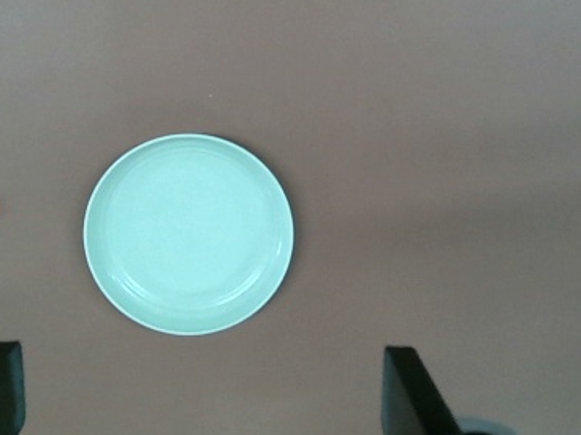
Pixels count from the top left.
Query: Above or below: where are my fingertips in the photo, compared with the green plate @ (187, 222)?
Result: below
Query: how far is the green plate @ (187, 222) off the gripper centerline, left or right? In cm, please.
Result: left: 4.5 cm
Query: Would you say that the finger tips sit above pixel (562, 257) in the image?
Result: no
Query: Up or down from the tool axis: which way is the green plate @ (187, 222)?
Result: down
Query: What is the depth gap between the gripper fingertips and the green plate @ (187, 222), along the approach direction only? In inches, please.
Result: 16.9 in
